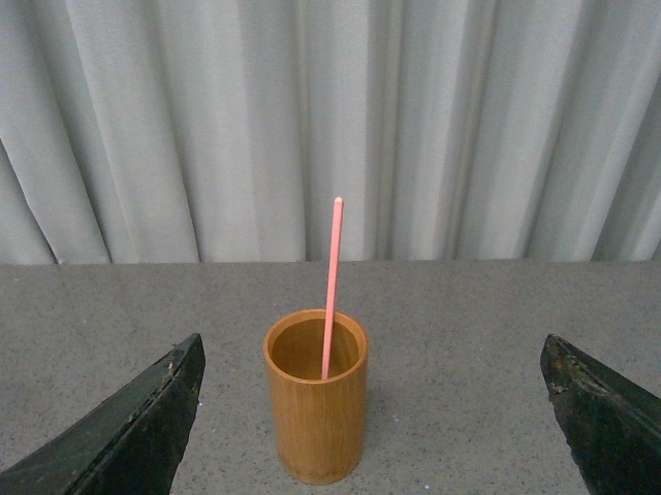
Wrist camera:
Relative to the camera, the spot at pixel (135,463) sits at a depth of 7.1 cm.
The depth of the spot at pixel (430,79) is 55.5 cm.
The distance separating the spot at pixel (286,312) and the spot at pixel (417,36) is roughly 40.6 cm.
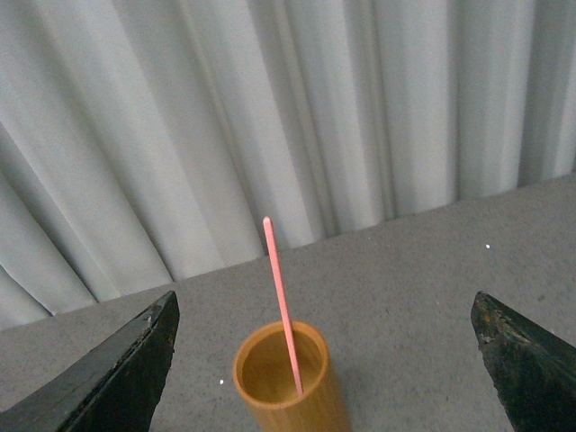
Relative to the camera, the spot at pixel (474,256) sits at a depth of 51.3 cm.
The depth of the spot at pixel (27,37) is 42.6 cm.
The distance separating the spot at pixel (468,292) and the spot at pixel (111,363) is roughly 48.1 cm.
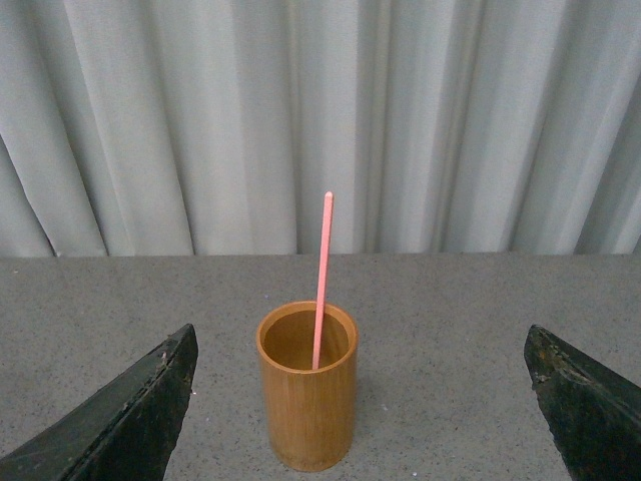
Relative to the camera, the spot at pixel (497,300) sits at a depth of 55.5 cm.
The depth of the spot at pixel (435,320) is 51.9 cm.
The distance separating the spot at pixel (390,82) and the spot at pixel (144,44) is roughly 33.4 cm.
